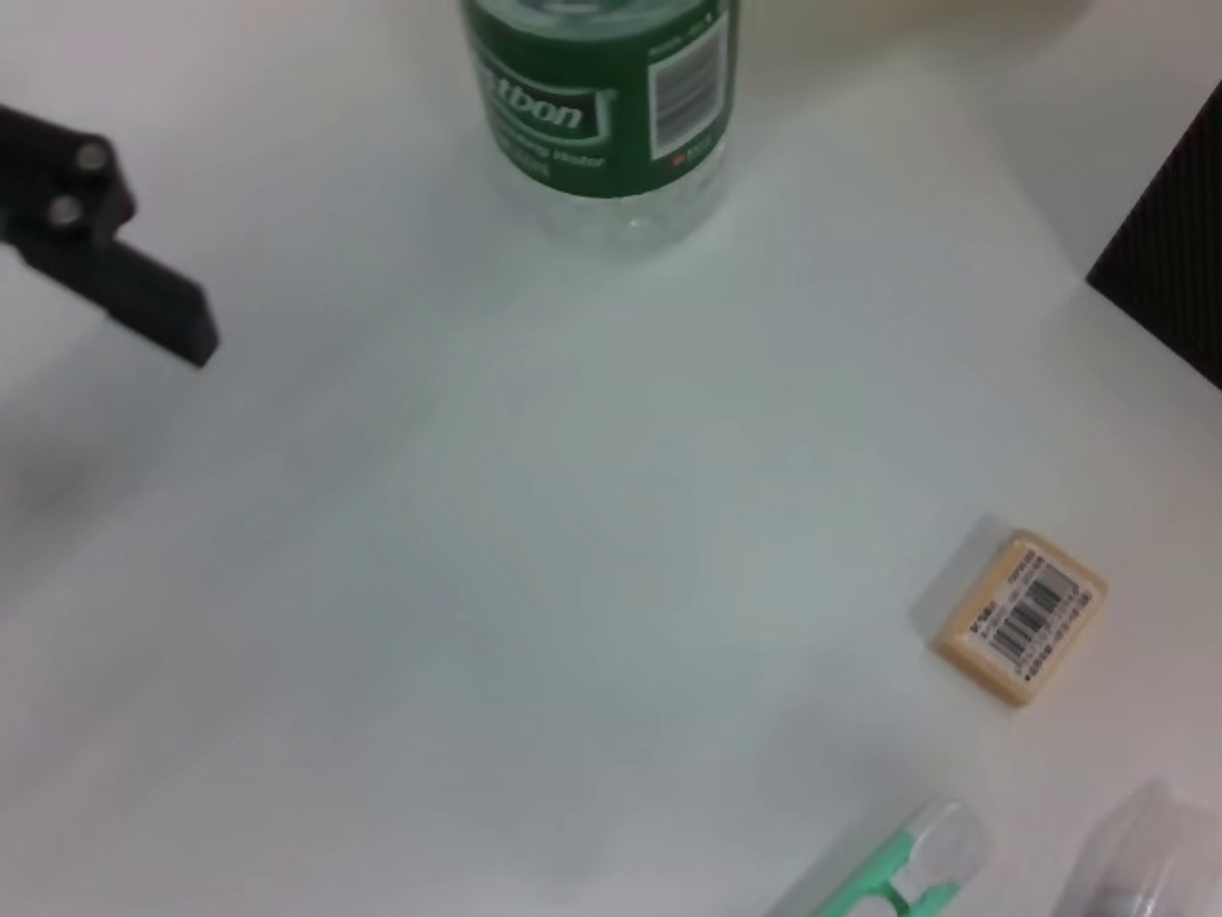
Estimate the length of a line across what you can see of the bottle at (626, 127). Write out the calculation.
Physical span ~ 5.4 cm
Edges: (489, 127), (728, 127)
Apparent span = 728 - 489 = 239 px
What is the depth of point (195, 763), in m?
0.252
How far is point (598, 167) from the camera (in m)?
0.251
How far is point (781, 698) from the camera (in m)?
0.251
